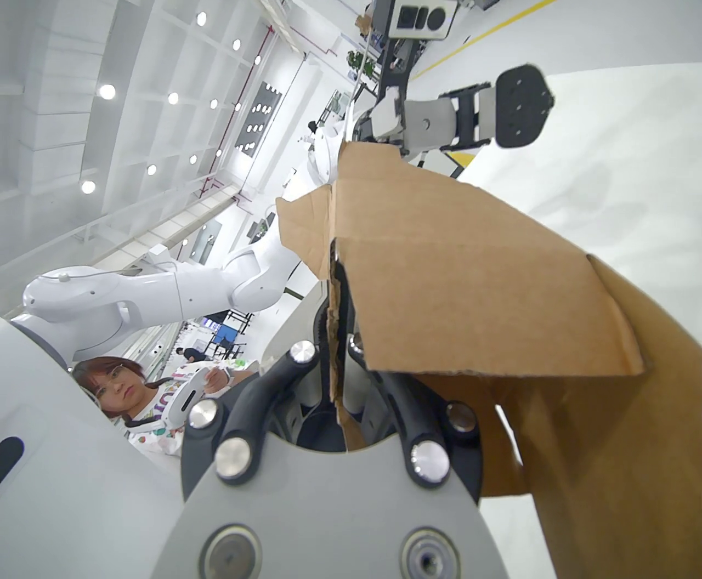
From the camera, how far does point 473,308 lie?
0.069 meters

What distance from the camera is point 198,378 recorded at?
0.883 m

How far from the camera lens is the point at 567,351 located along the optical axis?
62 millimetres

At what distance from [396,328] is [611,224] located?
0.311m

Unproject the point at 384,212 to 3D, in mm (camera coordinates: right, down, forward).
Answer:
(15, -23, 95)

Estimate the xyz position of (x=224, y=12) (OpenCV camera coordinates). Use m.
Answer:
(-2.084, -4.705, 4.315)

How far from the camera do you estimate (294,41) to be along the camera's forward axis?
5.322m

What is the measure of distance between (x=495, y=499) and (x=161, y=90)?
6.184 m

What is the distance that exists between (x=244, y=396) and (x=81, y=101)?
17.767 ft

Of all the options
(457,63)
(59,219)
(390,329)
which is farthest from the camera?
(59,219)

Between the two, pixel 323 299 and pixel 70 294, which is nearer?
pixel 323 299

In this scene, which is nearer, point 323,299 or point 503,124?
point 323,299

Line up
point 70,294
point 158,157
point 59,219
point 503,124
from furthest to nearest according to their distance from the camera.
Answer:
point 158,157
point 59,219
point 70,294
point 503,124

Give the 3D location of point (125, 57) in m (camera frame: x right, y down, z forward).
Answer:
(-3.081, -3.114, 3.405)

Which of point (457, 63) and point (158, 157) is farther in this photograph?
point (158, 157)

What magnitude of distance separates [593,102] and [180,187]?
708.3 centimetres

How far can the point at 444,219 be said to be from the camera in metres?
0.092

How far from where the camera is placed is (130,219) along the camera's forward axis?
501.7 cm

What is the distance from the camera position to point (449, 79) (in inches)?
102.22

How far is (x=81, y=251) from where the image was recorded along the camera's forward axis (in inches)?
170.91

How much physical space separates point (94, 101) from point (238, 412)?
5.592 m

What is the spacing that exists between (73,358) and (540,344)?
0.557 meters

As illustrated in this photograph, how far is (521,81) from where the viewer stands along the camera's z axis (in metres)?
0.187
